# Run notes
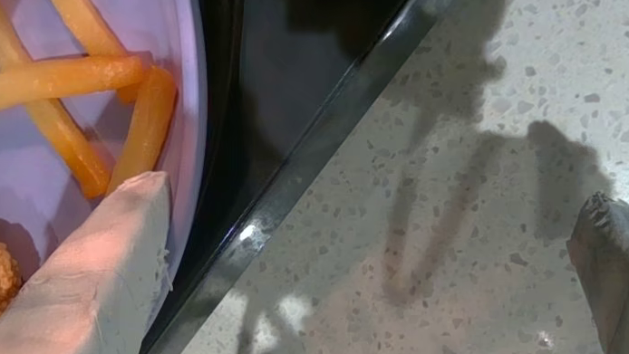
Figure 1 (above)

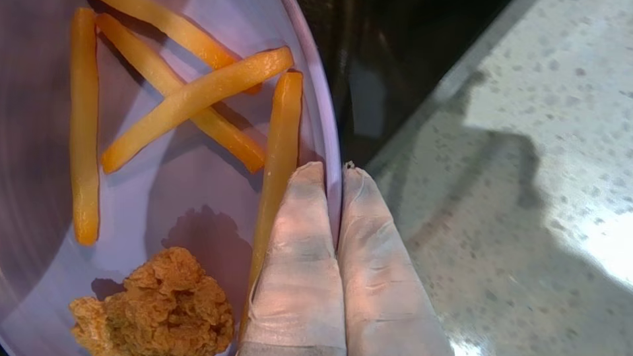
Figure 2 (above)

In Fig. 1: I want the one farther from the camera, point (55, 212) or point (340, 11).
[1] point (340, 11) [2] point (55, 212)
2
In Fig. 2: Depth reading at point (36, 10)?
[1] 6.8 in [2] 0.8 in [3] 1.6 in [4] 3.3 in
1
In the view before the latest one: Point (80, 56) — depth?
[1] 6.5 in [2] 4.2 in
1
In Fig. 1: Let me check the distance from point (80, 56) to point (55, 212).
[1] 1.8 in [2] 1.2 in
1
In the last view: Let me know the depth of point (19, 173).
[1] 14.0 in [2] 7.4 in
2
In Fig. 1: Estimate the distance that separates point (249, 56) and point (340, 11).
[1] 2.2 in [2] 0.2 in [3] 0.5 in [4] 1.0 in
4
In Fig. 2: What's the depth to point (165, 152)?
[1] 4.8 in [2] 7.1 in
2
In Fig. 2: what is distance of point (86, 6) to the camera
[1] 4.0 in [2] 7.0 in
2
